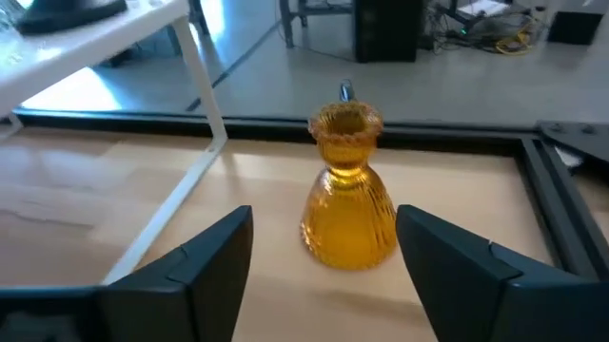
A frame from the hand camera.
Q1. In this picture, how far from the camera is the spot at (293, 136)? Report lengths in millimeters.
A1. 303 millimeters

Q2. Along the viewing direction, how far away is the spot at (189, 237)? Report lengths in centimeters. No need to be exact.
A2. 23 centimeters

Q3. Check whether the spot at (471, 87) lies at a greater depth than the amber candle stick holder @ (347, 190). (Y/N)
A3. Y

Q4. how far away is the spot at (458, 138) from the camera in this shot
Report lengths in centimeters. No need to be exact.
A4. 25 centimeters

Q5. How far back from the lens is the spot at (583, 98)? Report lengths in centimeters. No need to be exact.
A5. 171 centimeters

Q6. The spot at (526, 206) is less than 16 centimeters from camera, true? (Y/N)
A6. N

